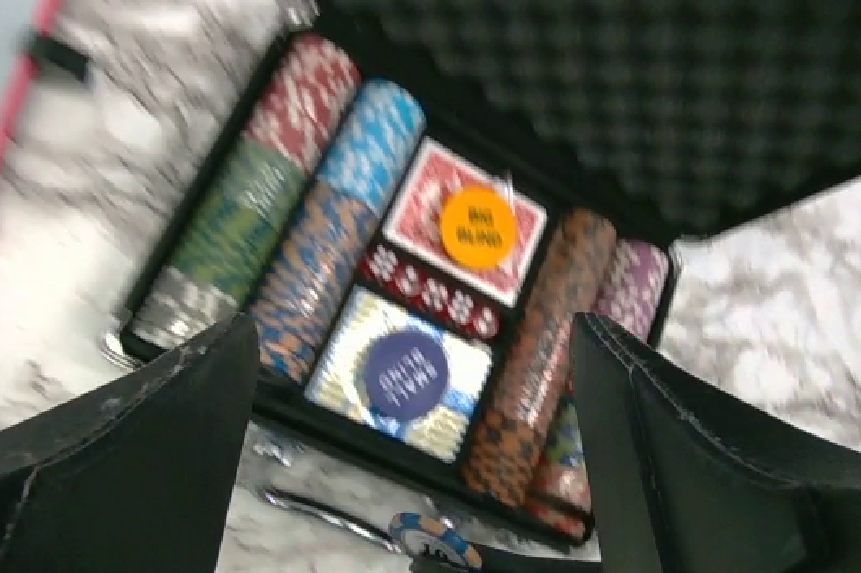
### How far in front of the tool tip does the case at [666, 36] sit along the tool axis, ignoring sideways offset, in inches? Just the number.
8.6

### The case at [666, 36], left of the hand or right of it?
right

